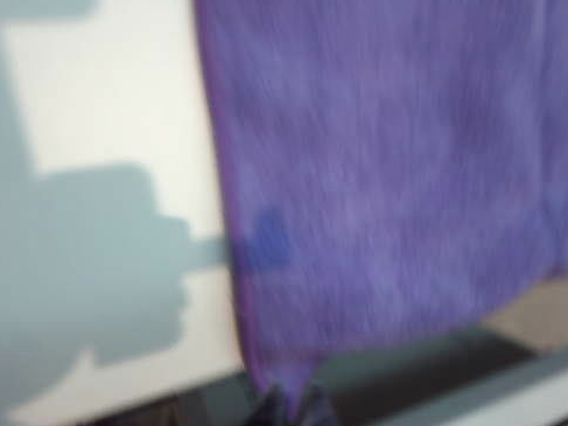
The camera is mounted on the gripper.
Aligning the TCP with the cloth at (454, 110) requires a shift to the right.
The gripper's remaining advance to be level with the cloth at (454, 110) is 5.7 inches.
